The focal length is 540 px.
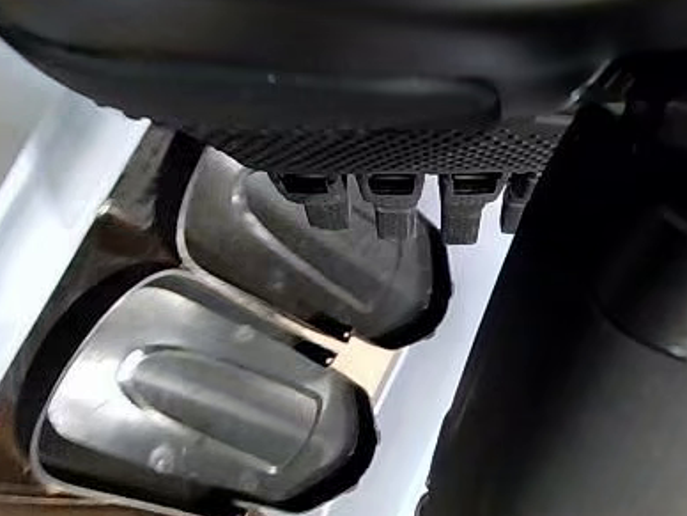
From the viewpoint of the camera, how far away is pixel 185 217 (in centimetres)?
32.2

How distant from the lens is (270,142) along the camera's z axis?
0.09 meters

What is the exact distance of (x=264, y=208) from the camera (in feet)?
1.16

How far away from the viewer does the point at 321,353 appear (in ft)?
1.43

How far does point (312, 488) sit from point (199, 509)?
109 mm

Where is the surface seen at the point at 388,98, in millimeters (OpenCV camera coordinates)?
(5, -18, 61)

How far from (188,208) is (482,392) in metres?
0.28

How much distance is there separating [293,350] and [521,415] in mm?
360

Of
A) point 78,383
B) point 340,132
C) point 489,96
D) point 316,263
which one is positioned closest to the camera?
point 489,96

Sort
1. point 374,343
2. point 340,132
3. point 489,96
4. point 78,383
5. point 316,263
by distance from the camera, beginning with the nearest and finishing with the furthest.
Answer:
1. point 489,96
2. point 340,132
3. point 78,383
4. point 316,263
5. point 374,343

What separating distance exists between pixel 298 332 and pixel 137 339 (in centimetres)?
11.6

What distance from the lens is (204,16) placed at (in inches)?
2.19

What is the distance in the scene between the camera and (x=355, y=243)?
0.41 metres

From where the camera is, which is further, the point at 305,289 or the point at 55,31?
the point at 305,289

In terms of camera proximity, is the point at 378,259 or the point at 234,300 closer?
the point at 234,300

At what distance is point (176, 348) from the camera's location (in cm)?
34.7

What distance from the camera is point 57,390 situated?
0.31 metres

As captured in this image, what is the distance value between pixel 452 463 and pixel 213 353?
0.31m

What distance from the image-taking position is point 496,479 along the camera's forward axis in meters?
0.06

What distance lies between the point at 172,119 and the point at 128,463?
0.33m

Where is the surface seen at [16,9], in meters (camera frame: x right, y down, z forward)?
(-0.032, -0.024, 0.061)

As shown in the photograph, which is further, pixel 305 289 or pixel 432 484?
pixel 305 289

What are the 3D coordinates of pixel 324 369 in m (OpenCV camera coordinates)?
(-0.014, 0.093, 0.442)
